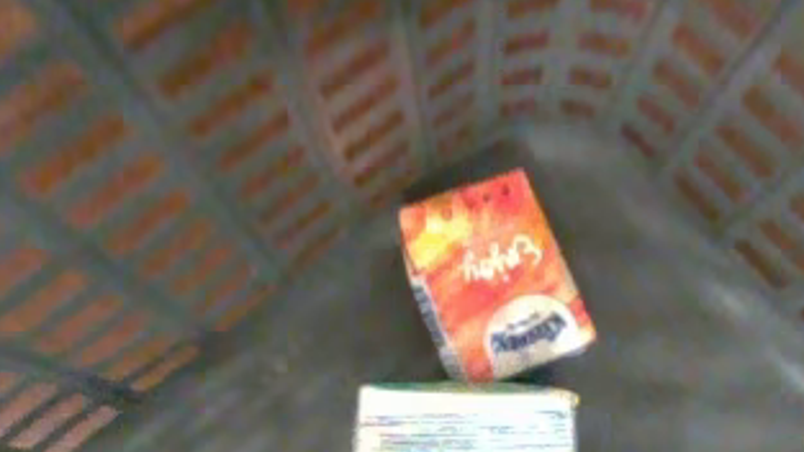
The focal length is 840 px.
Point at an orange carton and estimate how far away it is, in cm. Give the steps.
Pixel: (494, 291)
Edges: (452, 191), (528, 368)
Span in the image = √((528 - 452)² + (368 - 191)²) = 193 px
True span ≈ 7.4 cm
Depth = focal length · true span / span in the image = 840 · 7.4 / 193 = 32.2 cm
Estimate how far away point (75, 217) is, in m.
0.205
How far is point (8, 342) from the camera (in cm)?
22.9
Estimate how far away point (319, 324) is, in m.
0.339
